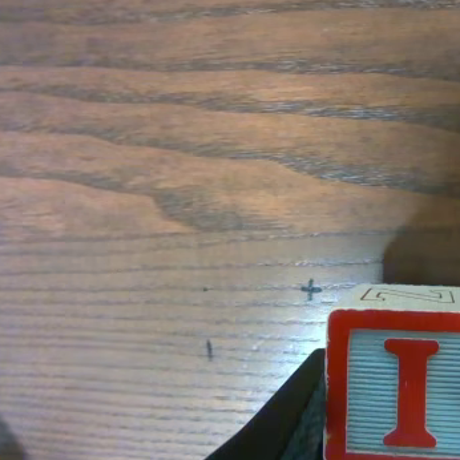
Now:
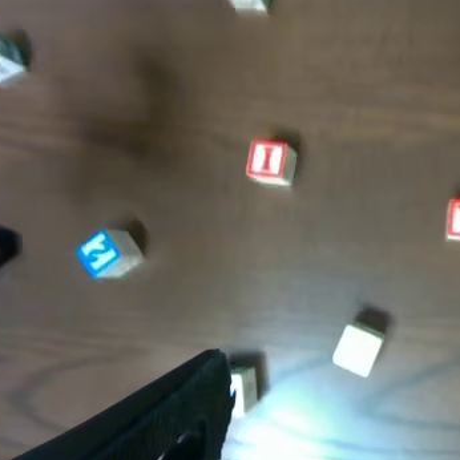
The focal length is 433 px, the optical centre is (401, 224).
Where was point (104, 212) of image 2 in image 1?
out of view
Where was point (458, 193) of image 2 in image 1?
out of view
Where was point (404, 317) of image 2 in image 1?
out of view
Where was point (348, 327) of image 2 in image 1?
out of view
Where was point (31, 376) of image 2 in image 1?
out of view
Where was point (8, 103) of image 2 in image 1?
out of view
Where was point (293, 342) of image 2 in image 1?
out of view
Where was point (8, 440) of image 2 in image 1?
out of view
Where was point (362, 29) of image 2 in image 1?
out of view
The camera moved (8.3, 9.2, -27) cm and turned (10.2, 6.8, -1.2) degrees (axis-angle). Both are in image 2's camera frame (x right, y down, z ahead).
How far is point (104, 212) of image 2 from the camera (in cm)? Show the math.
Same point in image 1: out of view, so can't triangulate
Depth by eye ≈ 38.7 cm
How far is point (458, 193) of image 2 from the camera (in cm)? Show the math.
Same point in image 1: out of view, so can't triangulate
Depth by eye ≈ 37.2 cm
